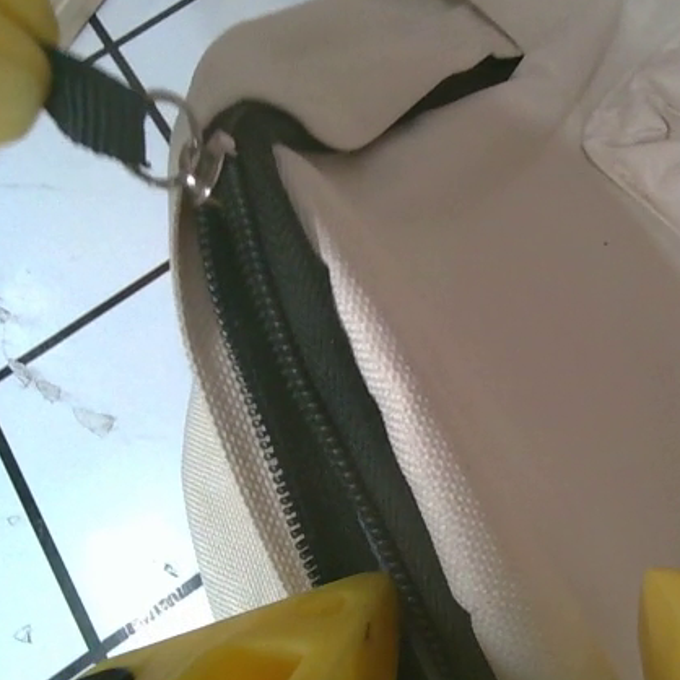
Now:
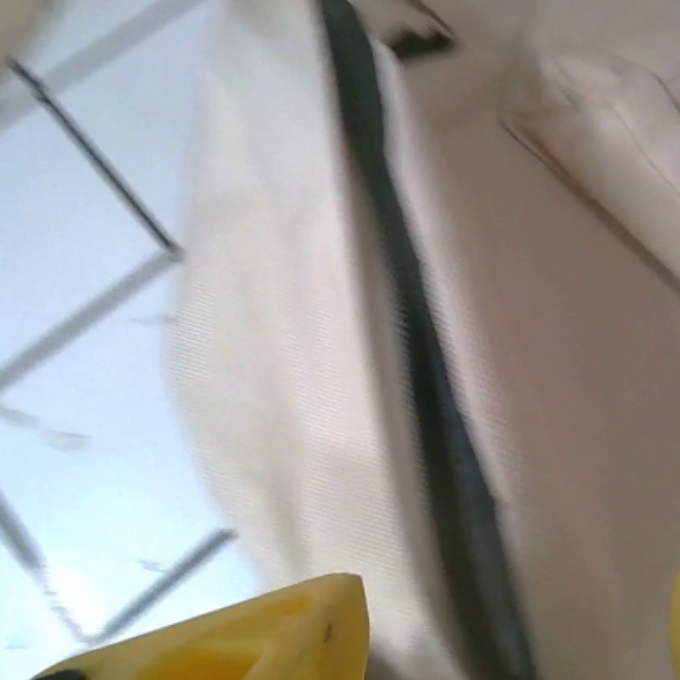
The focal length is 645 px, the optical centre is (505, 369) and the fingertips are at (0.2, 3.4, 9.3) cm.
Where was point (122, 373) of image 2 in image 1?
[156, 355]
